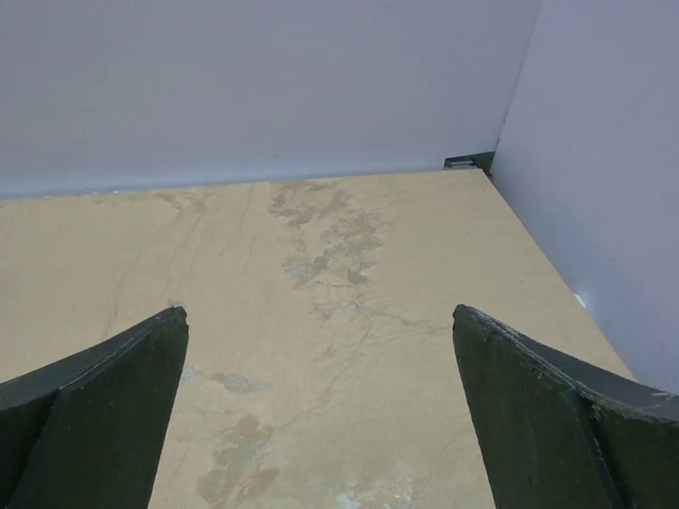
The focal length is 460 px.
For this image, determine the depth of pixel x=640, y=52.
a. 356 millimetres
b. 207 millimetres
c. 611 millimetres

a. 356 millimetres

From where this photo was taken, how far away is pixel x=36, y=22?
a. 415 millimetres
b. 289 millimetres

a. 415 millimetres

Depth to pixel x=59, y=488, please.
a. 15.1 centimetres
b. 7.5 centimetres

b. 7.5 centimetres

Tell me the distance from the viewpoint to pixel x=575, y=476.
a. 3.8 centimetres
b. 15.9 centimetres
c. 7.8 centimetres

c. 7.8 centimetres

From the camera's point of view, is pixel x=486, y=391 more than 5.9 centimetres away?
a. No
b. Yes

b. Yes

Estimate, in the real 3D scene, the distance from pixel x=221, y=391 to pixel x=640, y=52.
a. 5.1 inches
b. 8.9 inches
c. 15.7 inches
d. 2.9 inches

c. 15.7 inches

